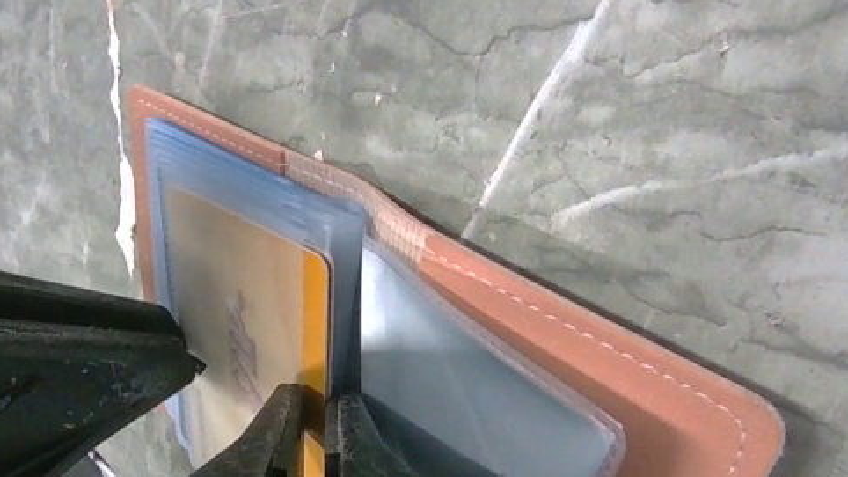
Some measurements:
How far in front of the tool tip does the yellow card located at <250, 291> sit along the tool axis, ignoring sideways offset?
2.2cm
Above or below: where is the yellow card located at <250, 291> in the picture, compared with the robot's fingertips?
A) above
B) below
A
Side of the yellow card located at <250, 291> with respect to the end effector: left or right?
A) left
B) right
A
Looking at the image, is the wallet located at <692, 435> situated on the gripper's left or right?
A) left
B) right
B
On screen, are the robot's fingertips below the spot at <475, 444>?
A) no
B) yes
A
